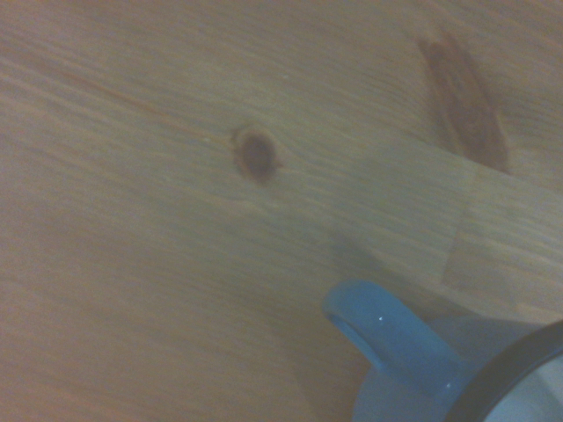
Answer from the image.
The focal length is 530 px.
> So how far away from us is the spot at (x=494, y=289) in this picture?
7.7 in.
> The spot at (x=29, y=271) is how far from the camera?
7.1 in.
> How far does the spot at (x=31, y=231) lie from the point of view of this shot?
7.1 in.
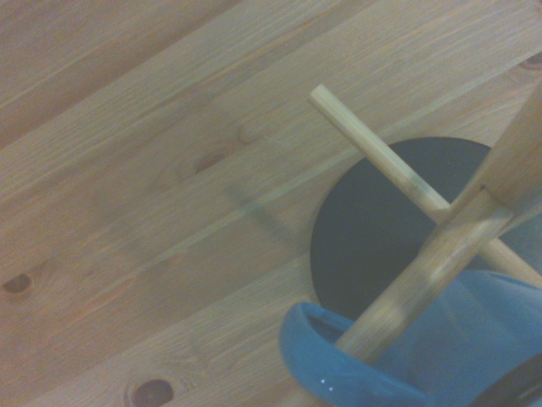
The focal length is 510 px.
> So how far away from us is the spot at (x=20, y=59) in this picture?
17.1 in.
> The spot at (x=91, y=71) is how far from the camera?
16.4 in.
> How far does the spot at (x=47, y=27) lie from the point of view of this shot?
17.0 in.
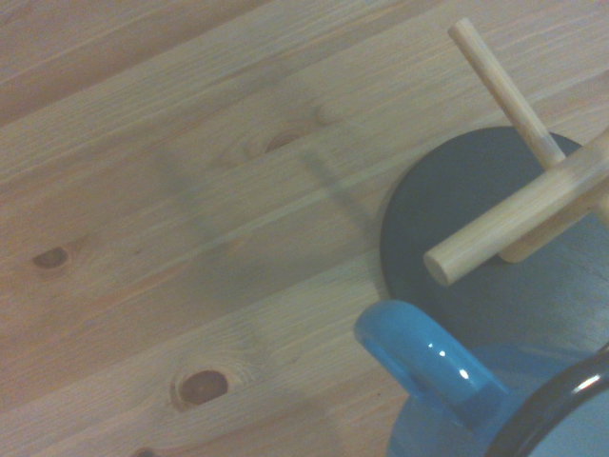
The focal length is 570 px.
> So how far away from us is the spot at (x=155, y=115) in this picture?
16.3 in.
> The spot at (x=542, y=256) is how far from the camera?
13.8 in.
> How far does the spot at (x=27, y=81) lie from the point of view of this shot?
16.9 in.
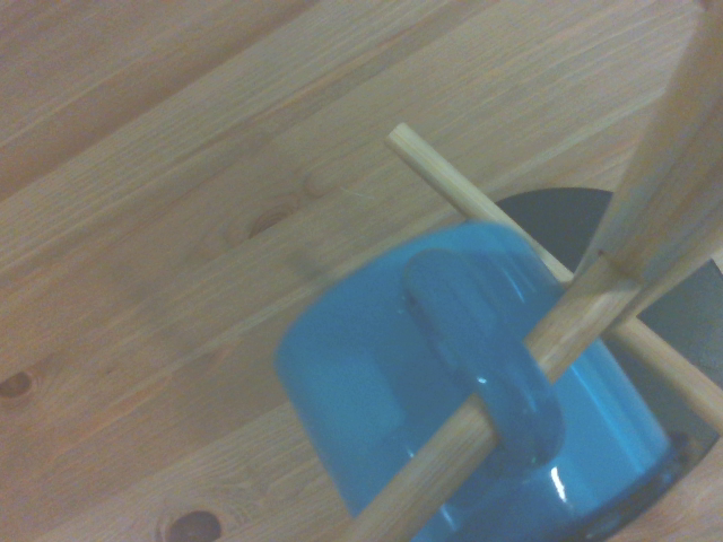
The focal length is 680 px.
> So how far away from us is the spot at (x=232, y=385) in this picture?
14.8 in.
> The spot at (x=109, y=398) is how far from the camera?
15.4 in.
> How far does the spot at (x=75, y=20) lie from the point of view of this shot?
17.1 in.
